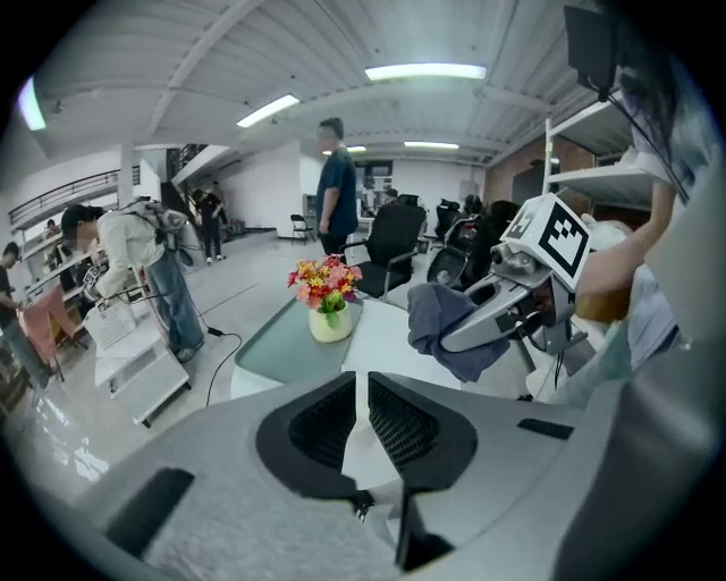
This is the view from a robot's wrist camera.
### What's the camera depth reading for the surface at [251, 175]?
A: 3.6 m B: 1.2 m C: 2.1 m
A

### Depth of the surface at [439, 156] from the viewer?
A: 1.9 m B: 14.7 m C: 7.4 m D: 3.7 m
D

### Check whether the distance from the camera to the surface at [324, 400] exceeds 0.03 m.
A: Yes B: No
A

### Between the surface at [266, 196] and the surface at [507, 354], which is at greater depth?
A: the surface at [507, 354] B: the surface at [266, 196]
B

### Camera-to-surface at [214, 304] range?
A: 0.3 m B: 0.2 m C: 1.6 m D: 0.7 m
C

### Give me the depth of the surface at [374, 221].
A: 0.5 m B: 0.3 m C: 0.9 m D: 1.6 m
D

